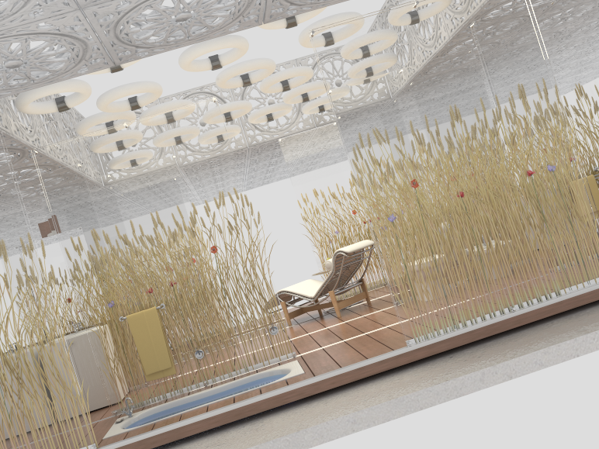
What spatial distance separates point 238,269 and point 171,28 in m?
2.43

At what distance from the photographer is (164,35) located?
16.7ft

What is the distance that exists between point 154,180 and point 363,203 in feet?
7.14

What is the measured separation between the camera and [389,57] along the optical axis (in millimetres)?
5474

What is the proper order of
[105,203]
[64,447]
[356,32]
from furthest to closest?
[105,203], [356,32], [64,447]

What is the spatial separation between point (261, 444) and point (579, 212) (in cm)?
311

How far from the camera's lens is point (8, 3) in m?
3.82

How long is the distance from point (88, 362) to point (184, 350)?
1.24 m

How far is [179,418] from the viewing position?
537 cm

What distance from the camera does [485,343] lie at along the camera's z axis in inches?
215

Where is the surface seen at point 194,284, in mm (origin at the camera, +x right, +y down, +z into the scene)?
(-993, 572, 6477)

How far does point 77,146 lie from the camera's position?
6.44m

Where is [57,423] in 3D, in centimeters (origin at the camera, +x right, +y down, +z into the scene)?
(-181, 149, 510)

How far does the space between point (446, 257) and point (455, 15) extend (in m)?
1.94

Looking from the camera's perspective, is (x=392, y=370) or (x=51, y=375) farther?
(x=392, y=370)

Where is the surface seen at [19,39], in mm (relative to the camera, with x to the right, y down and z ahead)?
(-1771, -1170, 4332)

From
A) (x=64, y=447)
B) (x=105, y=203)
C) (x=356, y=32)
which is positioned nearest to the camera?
(x=64, y=447)

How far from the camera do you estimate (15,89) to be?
5.22m

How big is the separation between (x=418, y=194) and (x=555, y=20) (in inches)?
112

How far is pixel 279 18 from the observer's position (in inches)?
217

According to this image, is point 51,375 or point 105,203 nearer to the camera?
point 51,375

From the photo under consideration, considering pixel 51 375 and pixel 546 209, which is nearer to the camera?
pixel 51 375

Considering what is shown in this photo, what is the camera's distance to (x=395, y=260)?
5398 mm
